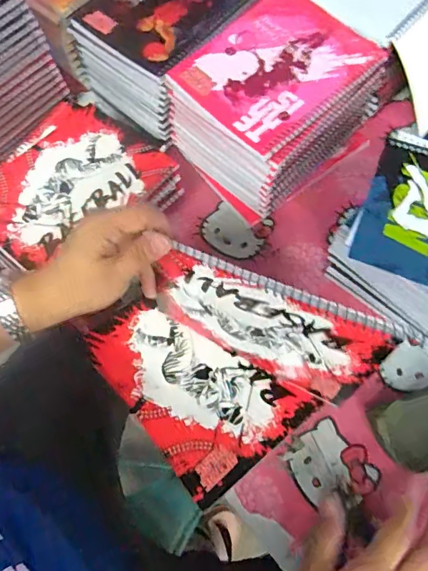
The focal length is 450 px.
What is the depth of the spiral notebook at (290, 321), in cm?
38.2
